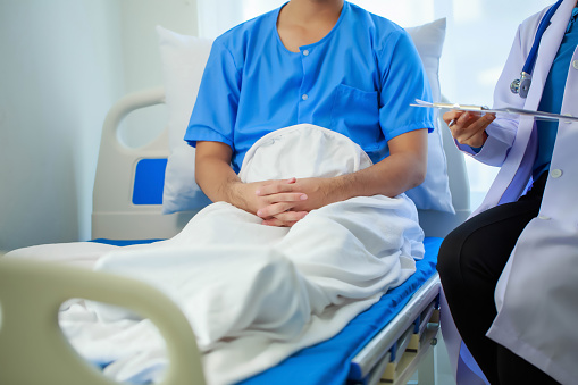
[INFO] the gown chest pocket located at (357, 116) end-to-end length: 15cm
[INFO] breadth of the gown chest pocket located at (357, 116): 11cm
[INFO] the gown chest pocket located at (357, 116) distance from viewpoint: 175cm
